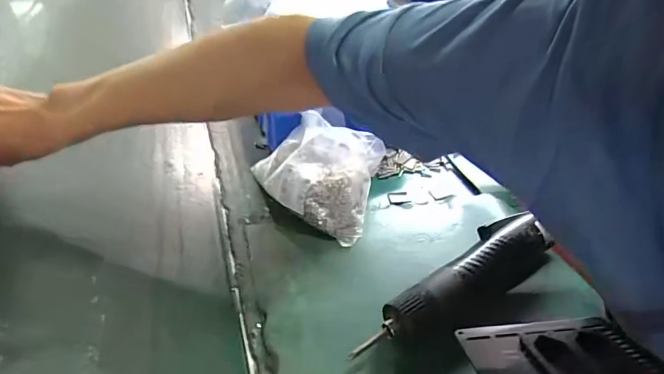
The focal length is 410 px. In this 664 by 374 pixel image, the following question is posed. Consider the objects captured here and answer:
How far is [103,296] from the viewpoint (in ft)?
1.083

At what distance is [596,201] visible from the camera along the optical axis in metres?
0.242

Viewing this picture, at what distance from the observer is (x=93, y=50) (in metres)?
1.224

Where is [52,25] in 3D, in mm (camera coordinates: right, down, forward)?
(-777, -449, 1146)

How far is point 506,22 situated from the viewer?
0.751ft

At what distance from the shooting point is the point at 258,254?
372mm

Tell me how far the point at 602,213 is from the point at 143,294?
0.338 metres

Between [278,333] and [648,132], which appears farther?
[278,333]

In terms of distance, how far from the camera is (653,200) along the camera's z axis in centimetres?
23.4

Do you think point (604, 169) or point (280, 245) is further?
point (280, 245)

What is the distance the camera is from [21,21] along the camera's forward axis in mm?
1092

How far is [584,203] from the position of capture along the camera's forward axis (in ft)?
0.802

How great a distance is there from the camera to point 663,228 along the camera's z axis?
23.7cm

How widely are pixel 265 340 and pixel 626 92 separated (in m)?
0.271

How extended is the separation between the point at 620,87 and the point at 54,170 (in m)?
0.538

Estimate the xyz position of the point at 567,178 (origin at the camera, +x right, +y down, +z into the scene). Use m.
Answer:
(0.138, -0.005, 0.241)

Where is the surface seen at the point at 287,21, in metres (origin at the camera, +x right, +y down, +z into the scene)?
(-0.032, -0.116, 0.290)

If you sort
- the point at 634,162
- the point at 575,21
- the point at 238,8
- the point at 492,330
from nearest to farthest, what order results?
the point at 575,21 < the point at 634,162 < the point at 492,330 < the point at 238,8

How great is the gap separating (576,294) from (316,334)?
0.222 meters

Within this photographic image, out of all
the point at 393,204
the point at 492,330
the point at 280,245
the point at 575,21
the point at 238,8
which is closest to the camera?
the point at 575,21

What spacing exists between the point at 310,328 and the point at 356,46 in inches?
8.12

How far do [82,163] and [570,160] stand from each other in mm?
500

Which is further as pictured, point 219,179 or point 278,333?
point 219,179
